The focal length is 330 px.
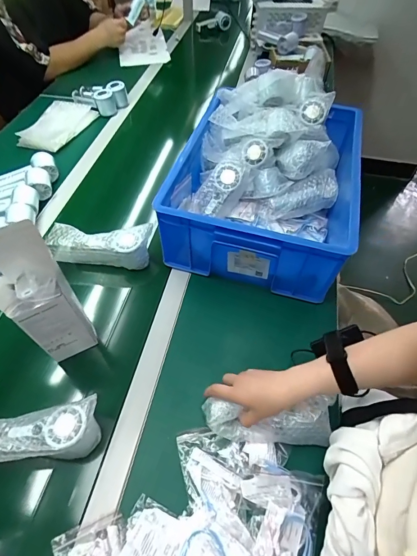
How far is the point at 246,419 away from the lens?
46.6cm

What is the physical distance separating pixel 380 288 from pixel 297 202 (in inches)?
41.72

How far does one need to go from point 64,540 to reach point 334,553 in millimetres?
328

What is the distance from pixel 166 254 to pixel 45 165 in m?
0.409

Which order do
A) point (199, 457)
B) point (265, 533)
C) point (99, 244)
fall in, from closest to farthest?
point (265, 533), point (199, 457), point (99, 244)

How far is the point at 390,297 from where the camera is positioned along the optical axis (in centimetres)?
151.7

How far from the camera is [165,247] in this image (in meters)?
0.649

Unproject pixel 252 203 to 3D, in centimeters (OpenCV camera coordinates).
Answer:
(9.4, -15.9, 71.0)

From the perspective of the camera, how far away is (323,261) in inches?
21.67

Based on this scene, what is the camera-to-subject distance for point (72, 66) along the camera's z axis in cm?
116.1

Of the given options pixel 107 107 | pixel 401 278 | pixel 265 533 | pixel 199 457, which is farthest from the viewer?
pixel 401 278

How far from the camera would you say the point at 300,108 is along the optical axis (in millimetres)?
711

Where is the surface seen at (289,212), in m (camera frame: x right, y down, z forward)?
(0.173, -0.140, 0.706)

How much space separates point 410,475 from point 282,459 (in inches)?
7.61

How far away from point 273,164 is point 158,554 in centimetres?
68.3

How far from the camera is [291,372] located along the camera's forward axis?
451 millimetres

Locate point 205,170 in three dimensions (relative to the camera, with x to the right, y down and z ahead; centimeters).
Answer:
(-0.7, -23.7, 72.6)

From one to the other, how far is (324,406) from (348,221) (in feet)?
1.384

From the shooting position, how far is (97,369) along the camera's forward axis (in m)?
0.722

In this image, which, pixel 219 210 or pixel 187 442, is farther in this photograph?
pixel 219 210

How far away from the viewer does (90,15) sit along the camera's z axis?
1320 mm

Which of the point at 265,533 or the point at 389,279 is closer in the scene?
the point at 265,533

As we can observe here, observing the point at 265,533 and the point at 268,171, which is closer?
the point at 265,533
